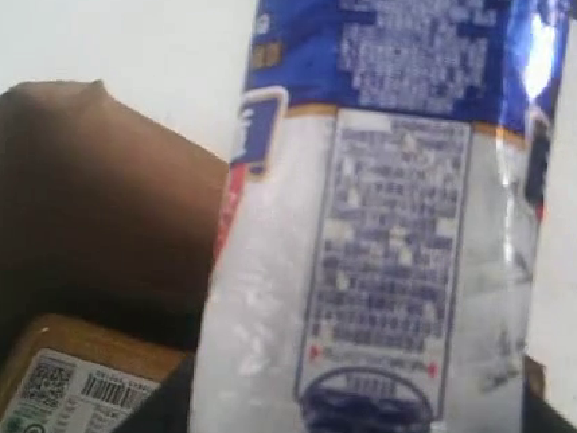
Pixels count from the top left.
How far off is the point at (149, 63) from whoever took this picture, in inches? 22.3 in
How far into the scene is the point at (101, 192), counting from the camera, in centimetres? 24.5 cm
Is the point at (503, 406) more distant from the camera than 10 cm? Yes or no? No
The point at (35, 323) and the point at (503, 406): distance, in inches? 9.3 in
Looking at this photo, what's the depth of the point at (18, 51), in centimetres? 56.0 cm
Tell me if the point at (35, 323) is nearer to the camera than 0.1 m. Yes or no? No
